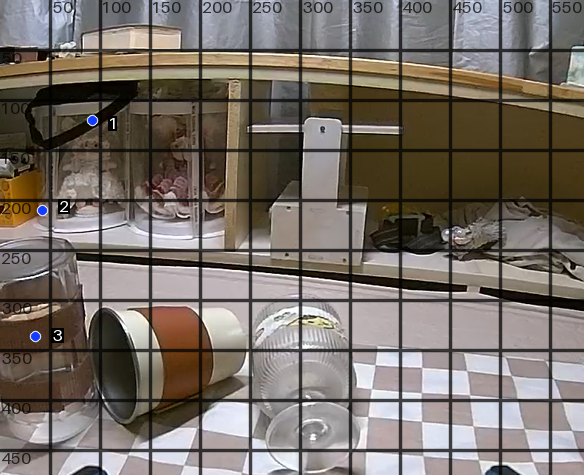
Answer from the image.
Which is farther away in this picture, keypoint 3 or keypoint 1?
keypoint 1
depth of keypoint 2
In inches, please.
approximately 36.7 inches
